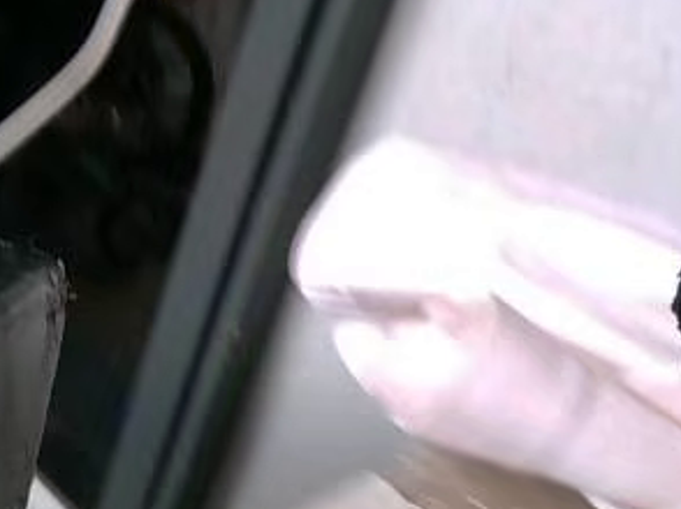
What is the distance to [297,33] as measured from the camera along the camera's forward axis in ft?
2.063

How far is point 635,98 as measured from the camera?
581 millimetres

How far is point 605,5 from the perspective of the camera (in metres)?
0.577

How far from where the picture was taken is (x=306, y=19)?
24.51 inches

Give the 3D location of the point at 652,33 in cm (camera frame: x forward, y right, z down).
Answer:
(56.7, 18.7, -13.4)

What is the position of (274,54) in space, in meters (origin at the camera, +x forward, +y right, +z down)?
(0.639, -0.046, -0.139)

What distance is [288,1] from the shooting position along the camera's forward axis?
0.623 meters

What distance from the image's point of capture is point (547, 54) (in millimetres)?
601

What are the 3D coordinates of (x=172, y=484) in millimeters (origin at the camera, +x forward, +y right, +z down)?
(792, -142, 192)

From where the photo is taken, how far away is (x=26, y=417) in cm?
9.1

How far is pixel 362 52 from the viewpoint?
0.641m

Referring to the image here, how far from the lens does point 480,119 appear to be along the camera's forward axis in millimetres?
636
